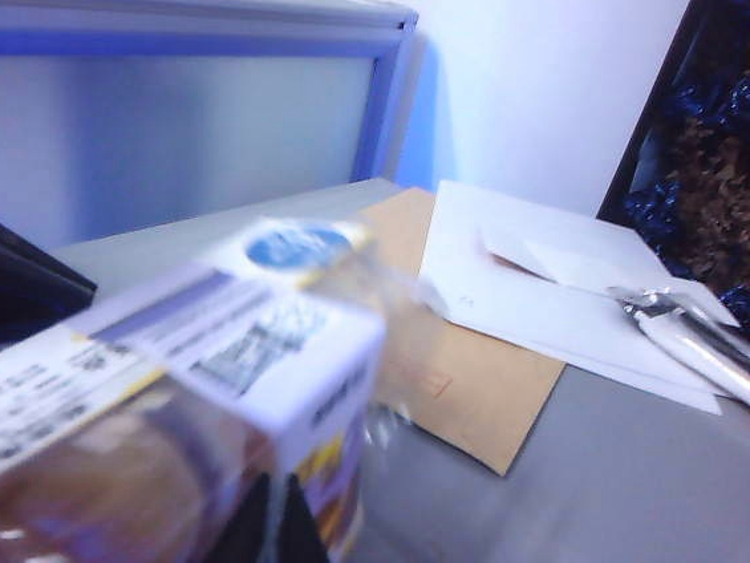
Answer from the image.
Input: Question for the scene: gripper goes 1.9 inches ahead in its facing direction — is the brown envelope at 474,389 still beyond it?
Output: Yes
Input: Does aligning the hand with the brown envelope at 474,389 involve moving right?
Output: Yes
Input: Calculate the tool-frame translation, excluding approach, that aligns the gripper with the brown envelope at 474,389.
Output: 2.5 inches right and 3.6 inches down
